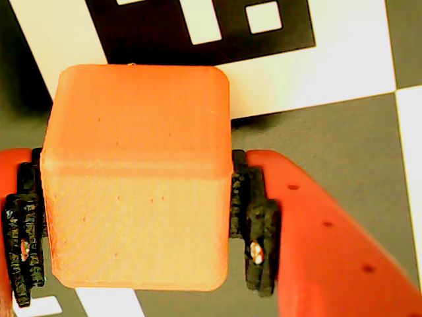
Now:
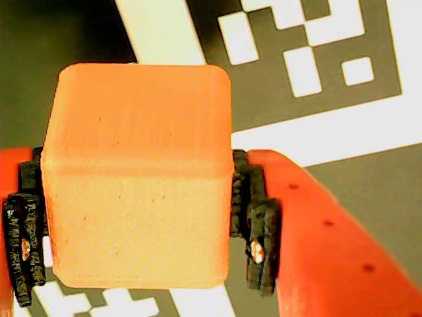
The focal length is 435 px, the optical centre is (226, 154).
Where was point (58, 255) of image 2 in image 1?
moved
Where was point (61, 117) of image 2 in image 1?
moved
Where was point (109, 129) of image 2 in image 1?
moved
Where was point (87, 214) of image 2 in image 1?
moved
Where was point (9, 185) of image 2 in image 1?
moved
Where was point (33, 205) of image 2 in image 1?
moved
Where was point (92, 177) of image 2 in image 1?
moved
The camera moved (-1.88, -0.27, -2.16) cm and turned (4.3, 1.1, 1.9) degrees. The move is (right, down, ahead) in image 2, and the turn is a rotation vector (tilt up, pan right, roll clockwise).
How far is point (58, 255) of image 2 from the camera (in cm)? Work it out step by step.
Same point in image 1: it moved, so can't triangulate
Depth by eye ≈ 11.2 cm
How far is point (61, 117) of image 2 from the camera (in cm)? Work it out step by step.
Same point in image 1: it moved, so can't triangulate
Depth by eye ≈ 11.0 cm
